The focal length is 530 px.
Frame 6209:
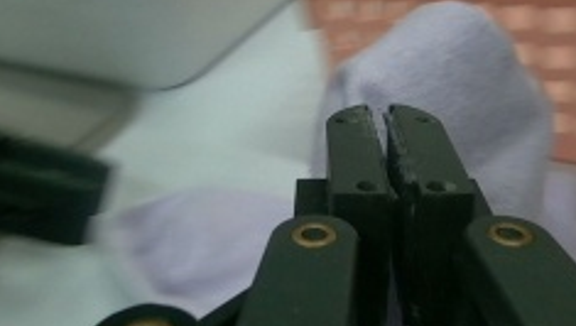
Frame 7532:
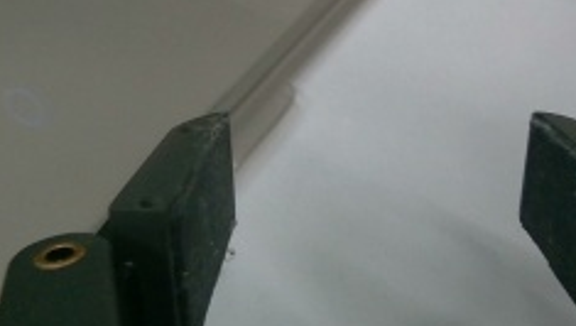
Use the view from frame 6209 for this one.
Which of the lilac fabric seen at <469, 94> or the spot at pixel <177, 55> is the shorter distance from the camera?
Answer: the lilac fabric seen at <469, 94>
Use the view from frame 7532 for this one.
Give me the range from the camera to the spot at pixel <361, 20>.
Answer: about 17.5 cm
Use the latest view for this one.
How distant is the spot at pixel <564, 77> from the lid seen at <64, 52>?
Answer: about 17.4 cm
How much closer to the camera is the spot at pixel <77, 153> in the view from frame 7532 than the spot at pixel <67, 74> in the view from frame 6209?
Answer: 20.8 cm
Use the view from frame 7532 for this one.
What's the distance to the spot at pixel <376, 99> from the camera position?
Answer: about 15.3 cm
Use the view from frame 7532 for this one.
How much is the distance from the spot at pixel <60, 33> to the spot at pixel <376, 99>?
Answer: about 13.4 cm
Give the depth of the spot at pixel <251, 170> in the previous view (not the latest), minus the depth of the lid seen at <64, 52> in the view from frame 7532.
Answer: 5.9 cm
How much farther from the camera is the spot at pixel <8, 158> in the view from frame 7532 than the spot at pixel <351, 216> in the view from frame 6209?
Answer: 10.1 cm
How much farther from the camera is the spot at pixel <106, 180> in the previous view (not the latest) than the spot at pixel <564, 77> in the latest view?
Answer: 9.4 cm
